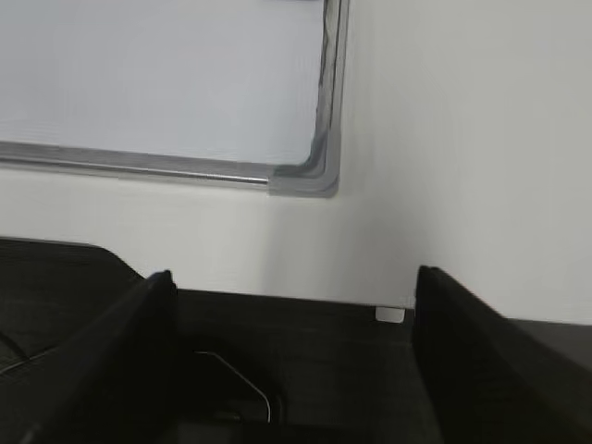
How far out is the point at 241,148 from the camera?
314mm

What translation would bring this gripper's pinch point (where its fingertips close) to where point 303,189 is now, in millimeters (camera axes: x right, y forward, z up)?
(5, 176, 36)

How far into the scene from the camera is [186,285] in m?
0.293

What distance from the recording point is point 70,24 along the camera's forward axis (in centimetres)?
34.5

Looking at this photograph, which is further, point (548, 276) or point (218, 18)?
point (218, 18)

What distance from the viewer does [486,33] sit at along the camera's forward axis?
0.342m

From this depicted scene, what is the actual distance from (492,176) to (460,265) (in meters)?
0.067

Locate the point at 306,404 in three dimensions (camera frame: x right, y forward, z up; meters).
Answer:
(0.018, 0.978, -0.428)

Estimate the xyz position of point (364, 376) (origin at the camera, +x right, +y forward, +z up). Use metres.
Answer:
(0.145, 0.989, -0.371)

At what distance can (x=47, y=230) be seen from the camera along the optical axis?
0.996 feet

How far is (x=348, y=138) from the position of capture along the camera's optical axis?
12.61 inches

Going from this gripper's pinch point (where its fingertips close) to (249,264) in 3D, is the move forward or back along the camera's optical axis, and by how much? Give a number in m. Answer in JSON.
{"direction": "forward", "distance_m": 0.175}

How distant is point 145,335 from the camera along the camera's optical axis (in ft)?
0.322

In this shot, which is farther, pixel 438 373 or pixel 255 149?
pixel 255 149

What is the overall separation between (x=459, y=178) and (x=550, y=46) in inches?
5.05

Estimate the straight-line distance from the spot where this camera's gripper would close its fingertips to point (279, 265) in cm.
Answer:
17.6

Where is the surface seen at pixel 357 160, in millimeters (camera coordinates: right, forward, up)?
(41, 316, 31)

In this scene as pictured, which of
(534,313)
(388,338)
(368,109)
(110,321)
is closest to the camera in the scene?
(110,321)

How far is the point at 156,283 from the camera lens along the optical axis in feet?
0.352

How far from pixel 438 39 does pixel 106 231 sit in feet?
0.901

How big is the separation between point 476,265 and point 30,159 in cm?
30.3

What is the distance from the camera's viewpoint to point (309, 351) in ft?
3.281

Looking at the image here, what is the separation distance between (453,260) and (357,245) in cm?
6.3

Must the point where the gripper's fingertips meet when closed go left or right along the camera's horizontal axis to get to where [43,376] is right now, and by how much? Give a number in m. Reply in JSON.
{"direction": "left", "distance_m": 0.040}

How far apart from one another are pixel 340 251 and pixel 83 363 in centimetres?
23.0

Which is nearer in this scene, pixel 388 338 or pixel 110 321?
pixel 110 321

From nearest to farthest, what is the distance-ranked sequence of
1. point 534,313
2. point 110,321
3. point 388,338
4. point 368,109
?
point 110,321
point 534,313
point 368,109
point 388,338
